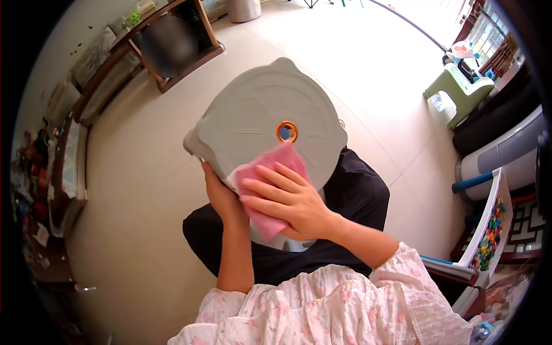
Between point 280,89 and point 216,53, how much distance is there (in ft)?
4.335

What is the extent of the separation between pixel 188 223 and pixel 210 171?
0.747 ft

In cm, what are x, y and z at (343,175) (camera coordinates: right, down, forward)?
(23.4, -0.1, 63.7)

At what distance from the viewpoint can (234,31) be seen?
127.4cm

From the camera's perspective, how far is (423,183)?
2.750ft

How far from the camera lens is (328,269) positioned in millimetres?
314

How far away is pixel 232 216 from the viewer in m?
0.270

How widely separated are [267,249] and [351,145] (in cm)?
64.7

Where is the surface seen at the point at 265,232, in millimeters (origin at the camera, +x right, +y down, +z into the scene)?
(-21, 79, 237)

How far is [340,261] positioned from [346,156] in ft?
1.385

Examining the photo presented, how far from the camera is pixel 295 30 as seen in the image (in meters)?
1.273

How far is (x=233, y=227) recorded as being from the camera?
27.5cm

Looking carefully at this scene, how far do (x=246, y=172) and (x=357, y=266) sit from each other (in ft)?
1.296

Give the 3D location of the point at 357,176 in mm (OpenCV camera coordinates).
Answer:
(269, 4, 584)

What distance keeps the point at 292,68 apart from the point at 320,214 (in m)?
0.249

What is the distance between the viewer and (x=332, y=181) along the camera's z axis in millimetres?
683

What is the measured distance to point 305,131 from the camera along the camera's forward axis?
296 mm

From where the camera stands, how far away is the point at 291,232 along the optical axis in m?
0.255
